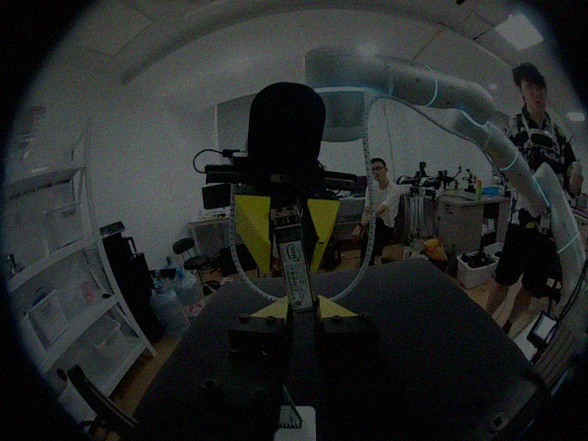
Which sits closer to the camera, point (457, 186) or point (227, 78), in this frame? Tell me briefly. It's point (227, 78).
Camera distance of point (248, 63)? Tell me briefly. The camera is 5.5 feet from point (248, 63).
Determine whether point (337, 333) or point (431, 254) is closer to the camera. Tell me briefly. Pretty sure it's point (337, 333).
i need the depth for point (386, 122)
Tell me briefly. I'd estimate 8.1 feet.
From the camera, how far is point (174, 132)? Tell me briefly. That's 6.6 feet.
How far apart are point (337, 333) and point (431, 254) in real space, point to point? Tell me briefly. Roughly 5.6 feet in a straight line.
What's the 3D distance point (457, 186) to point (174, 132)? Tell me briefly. Approximately 13.7 feet.
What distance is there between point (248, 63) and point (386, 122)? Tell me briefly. That's roughly 7.0 feet.
